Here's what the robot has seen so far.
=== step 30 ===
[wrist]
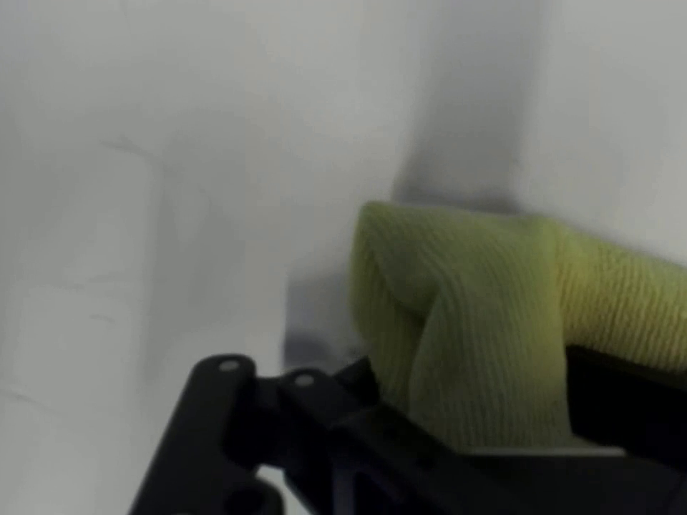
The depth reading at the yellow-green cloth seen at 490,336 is 4.3 inches.
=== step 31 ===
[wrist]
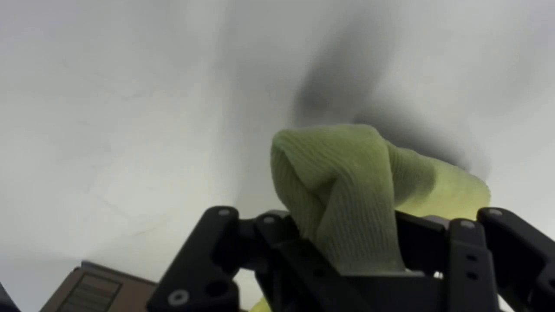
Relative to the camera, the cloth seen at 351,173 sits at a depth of 4.5 inches.
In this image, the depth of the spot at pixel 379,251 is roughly 4.3 inches.
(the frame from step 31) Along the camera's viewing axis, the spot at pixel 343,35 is 7.7 inches out.
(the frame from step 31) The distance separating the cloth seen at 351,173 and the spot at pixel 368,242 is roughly 1.0 inches.
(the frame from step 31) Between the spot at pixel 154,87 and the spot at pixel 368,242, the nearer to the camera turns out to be the spot at pixel 368,242.
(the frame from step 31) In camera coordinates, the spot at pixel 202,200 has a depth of 10.7 inches.
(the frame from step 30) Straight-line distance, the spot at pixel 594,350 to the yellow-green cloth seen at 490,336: 1.5 inches.
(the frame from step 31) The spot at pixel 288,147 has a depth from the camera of 4.9 inches.
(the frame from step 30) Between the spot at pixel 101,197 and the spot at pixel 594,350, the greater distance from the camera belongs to the spot at pixel 101,197.
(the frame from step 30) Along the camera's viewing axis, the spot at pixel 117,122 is 6.1 inches out.
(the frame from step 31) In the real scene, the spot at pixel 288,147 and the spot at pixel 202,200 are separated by 6.6 inches, point to point.
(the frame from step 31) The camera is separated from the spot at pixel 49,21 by 7.8 inches.
